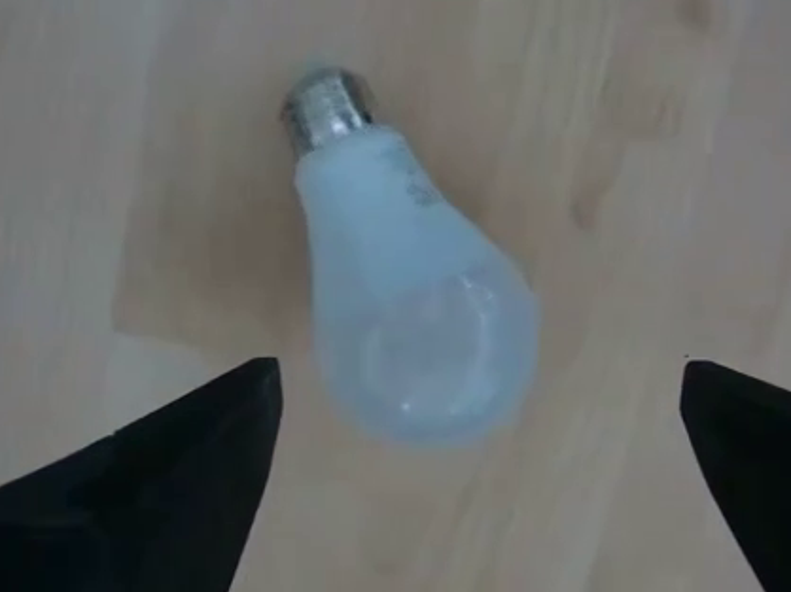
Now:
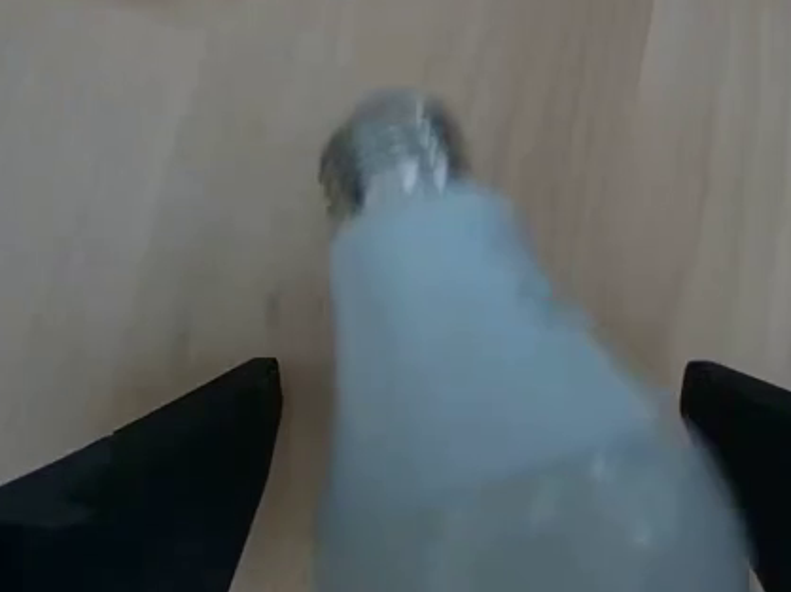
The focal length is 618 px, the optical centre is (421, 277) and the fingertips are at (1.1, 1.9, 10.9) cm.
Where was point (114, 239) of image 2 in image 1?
[123, 151]
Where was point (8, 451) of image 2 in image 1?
[80, 308]
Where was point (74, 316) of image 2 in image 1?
[106, 206]
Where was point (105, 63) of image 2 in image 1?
[94, 18]
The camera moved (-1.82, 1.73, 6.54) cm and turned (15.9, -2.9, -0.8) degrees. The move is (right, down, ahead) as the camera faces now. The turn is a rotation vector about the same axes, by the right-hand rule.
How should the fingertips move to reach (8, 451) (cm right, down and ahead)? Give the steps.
In image 1: (80, 308)
Lens distortion: small
With the camera's turn undone = (80, 308) rotated by (-15.9, 2.9, 0.8) degrees = (102, 479)
Shift in x = 102 - 8 = 94 px
Pixels from centre = 102 - 421 = -319 px
Depth = (focal length * move right - pixels from centre * move ahead) / shift = (618 * (-1.82) - (-319) * 6.54) / 94 = (-1124.76 - (-2086.26)) / 94 = 961.5 / 94 = 10.2 cm
Right of the camera = (x - centre x) * depth / focal length = (8 - 421) * 10.2 / 618 = -6.8 cm
Down from the camera = (y - centre y) * depth / focal length = (451 - 277) * 10.2 / 618 = 2.9 cm
From the fingertips = (right, down, depth) - fingertips = (-6.8, 2.9, 10.2) - (1.1, 1.9, 10.9) = (-7.9, 1.0, -0.7) cm
Would closing now pinch that exact spot? no
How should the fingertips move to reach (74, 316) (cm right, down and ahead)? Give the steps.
In image 1: (106, 206)
Lens distortion: small
With the camera's turn undone = (106, 206) rotated by (-15.9, 2.9, 0.8) degrees = (143, 374)
Shift in x = 143 - 74 = 69 px
Pixels from centre = 143 - 421 = -278 px
Depth = (focal length * move right - pixels from centre * move ahead) / shift = (618 * (-1.82) - (-278) * 6.54) / 69 = (-1124.76 - (-1818.12)) / 69 = 693.36 / 69 = 10.0 cm
Right of the camera = (x - centre x) * depth / focal length = (74 - 421) * 10.0 / 618 = -5.6 cm
Down from the camera = (y - centre y) * depth / focal length = (316 - 277) * 10.0 / 618 = 0.6 cm
From the fingertips = (right, down, depth) - fingertips = (-5.6, 0.6, 10.0) - (1.1, 1.9, 10.9) = (-6.7, -1.3, -0.9) cm
Would closing now pinch that exact spot? no
